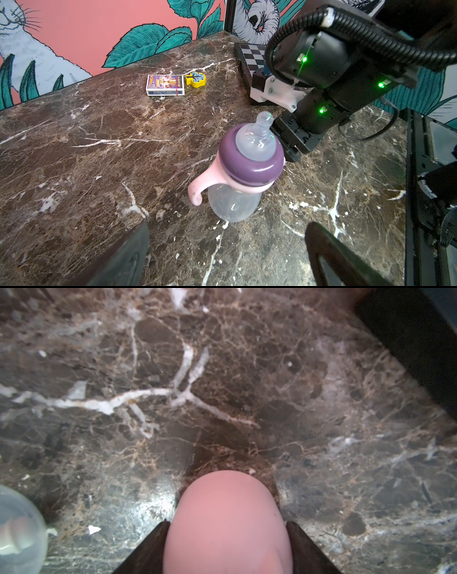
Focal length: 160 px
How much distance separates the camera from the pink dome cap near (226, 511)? 6.9 centimeters
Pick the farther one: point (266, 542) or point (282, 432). point (282, 432)
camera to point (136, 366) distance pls 9.0 centimeters
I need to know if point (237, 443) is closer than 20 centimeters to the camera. yes
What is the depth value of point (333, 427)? 9.8 centimeters
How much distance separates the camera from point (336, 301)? 8.7 centimeters
